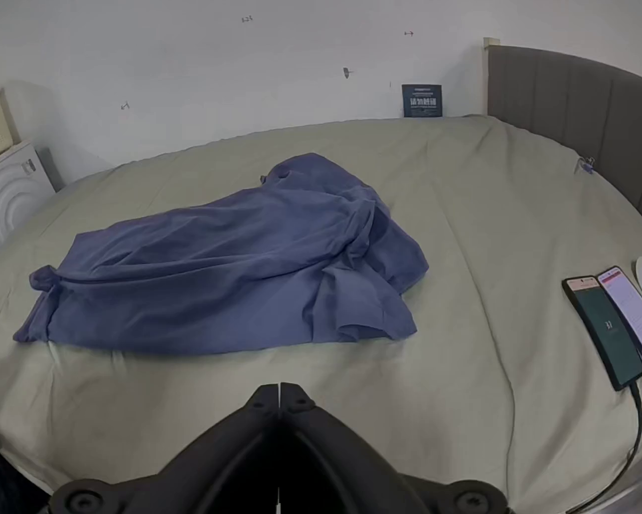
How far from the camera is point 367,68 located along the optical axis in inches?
38.08

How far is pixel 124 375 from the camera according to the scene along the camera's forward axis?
0.242 meters

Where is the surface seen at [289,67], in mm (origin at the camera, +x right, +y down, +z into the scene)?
(-99, -748, 958)

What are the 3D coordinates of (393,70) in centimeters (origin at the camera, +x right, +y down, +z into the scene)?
(31.6, -74.5, 97.0)

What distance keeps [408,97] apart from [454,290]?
103.0 centimetres

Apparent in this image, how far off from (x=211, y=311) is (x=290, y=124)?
3.362ft

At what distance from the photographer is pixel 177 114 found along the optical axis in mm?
1033

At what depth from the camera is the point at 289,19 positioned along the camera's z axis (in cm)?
83.3

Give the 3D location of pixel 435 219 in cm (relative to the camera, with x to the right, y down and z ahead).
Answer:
(17.6, -5.7, 41.3)

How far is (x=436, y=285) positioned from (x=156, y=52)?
51.58 inches

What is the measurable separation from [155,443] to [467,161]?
71.7cm

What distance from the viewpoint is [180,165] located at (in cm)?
79.9

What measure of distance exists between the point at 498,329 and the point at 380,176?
365 millimetres

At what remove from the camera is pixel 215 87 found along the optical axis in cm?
97.9

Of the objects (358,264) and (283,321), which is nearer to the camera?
(283,321)

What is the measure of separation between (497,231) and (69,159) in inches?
72.94

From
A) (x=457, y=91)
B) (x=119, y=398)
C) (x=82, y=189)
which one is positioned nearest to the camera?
(x=119, y=398)

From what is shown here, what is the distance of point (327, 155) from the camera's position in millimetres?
662

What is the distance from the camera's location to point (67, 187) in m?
0.968

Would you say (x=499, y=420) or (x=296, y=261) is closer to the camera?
(x=499, y=420)

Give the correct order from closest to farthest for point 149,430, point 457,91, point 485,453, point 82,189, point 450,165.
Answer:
point 485,453
point 149,430
point 450,165
point 82,189
point 457,91

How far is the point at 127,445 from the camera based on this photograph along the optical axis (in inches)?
7.13

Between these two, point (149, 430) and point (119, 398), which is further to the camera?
point (119, 398)
